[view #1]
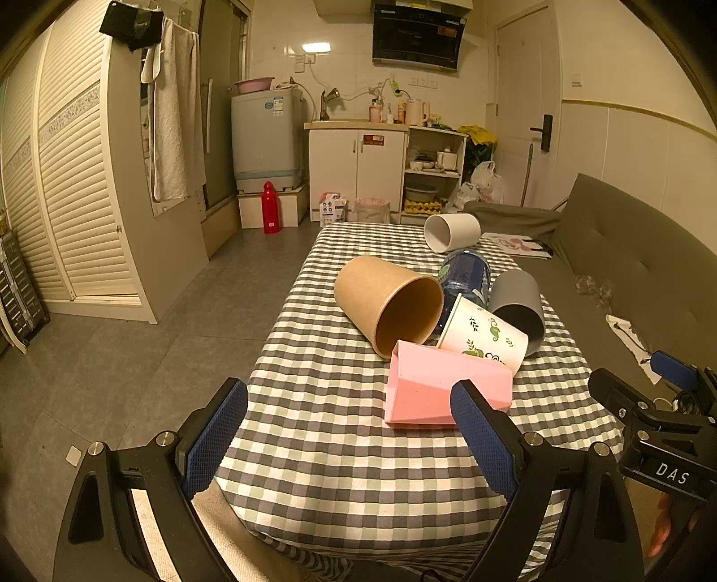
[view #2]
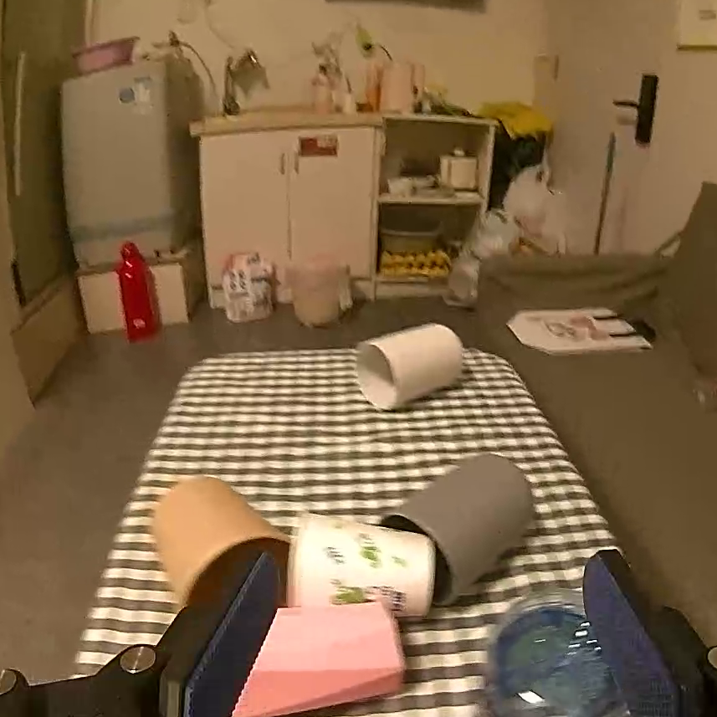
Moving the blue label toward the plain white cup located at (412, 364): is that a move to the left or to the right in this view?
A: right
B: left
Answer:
B
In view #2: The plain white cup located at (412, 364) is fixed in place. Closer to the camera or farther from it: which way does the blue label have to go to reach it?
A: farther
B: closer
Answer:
A
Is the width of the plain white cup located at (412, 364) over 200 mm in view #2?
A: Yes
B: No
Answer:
B
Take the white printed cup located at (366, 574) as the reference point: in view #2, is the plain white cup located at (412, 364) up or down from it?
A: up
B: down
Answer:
A
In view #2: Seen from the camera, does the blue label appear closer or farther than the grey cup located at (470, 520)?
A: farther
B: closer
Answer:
B
